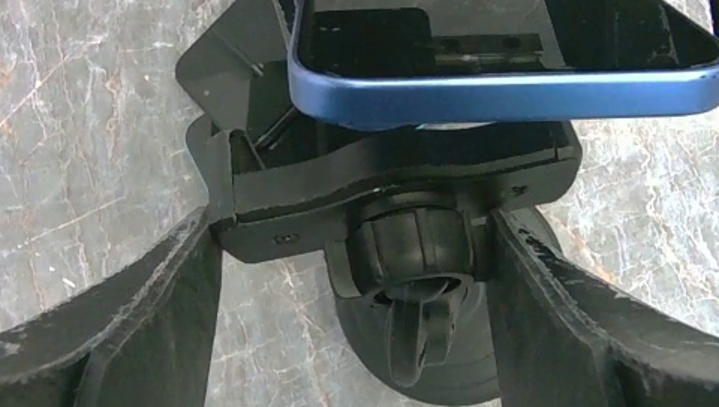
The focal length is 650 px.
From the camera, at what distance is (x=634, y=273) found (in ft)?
1.014

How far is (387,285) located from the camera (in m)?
0.128

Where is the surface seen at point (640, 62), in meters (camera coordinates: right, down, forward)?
(0.042, -0.021, 0.095)

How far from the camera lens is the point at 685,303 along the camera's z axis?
30.4 cm

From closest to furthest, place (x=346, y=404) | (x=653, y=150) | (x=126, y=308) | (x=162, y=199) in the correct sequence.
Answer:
1. (x=126, y=308)
2. (x=653, y=150)
3. (x=346, y=404)
4. (x=162, y=199)

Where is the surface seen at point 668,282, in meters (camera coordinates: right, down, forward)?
(0.146, 0.037, 0.306)

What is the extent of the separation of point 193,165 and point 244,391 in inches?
11.20

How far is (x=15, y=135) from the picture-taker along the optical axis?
1.235ft

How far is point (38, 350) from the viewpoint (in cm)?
7.5

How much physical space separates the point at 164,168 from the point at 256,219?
0.802 feet

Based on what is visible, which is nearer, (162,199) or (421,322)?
(421,322)

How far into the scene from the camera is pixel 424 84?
92 mm

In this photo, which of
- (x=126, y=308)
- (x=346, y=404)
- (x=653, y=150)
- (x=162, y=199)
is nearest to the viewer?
(x=126, y=308)

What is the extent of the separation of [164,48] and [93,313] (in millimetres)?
301

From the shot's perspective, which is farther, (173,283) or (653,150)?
(653,150)

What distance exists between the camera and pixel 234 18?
13.52 inches

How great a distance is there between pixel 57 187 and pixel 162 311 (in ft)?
1.020

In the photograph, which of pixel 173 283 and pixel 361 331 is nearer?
pixel 173 283

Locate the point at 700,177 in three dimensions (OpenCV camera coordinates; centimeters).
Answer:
(16.3, -1.3, 30.5)

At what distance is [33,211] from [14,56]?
3.70 inches

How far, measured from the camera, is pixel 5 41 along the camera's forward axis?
381 mm

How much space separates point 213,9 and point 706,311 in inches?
11.65

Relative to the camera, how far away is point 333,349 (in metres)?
0.335
